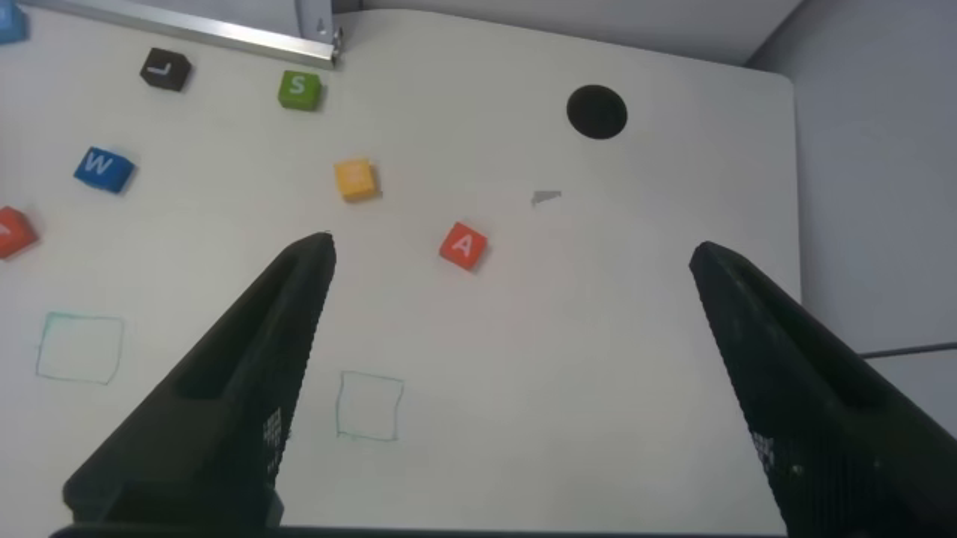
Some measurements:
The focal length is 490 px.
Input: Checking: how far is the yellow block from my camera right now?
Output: 411 mm
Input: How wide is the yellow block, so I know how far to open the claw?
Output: 30 mm
